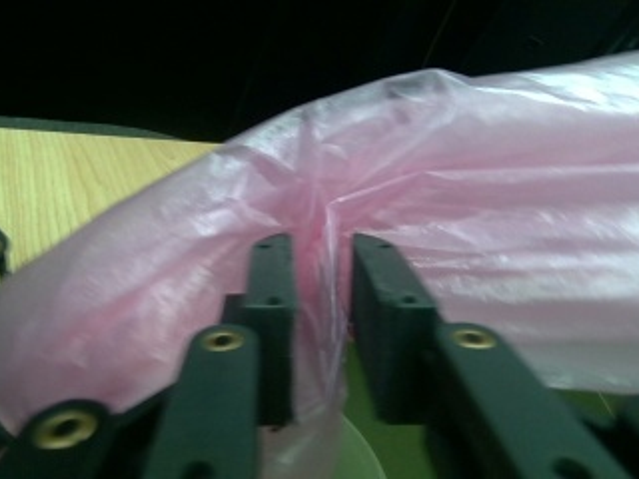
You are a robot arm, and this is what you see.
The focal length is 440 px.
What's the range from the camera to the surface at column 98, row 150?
About 45.7 centimetres
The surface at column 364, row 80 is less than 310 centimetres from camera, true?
Yes
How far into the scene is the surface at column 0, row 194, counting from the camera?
About 35.7 centimetres
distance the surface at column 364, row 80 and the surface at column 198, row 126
About 56.8 centimetres
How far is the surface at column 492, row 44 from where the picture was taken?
About 131.9 centimetres
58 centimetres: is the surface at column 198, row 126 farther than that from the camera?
Yes
